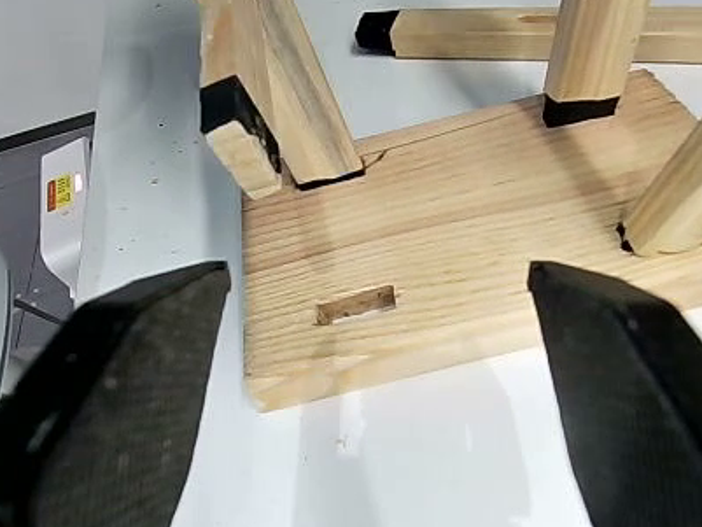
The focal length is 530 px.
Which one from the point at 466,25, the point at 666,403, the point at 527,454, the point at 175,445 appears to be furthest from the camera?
the point at 466,25

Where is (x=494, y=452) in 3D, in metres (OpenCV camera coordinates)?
(0.055, 0.072, 0.200)

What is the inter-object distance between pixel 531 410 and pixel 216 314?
150 millimetres

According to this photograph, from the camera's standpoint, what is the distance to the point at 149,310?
0.248 feet

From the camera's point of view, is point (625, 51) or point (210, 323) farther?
point (625, 51)

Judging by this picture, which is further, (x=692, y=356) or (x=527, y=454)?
(x=527, y=454)

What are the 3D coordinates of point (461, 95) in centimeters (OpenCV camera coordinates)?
(7.1, -10.8, 33.1)

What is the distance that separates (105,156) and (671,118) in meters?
0.345

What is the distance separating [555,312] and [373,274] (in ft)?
0.479

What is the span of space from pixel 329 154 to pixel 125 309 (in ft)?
0.650

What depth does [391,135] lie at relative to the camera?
0.287 m

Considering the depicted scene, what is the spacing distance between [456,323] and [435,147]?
4.14 inches

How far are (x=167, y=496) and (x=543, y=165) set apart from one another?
0.221m

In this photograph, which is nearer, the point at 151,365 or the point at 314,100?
the point at 151,365

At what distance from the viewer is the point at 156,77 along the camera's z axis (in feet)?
1.370

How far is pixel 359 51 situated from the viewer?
0.384 meters

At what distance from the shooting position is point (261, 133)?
151 mm

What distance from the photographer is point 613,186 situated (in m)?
0.231

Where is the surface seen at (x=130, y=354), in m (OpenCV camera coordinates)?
(-0.027, 0.011, 0.070)

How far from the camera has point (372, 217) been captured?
0.256m

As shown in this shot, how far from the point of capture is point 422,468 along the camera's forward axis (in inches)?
8.03

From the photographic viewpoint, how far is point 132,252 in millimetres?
310

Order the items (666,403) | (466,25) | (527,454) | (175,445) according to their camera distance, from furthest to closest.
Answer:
(466,25)
(527,454)
(175,445)
(666,403)
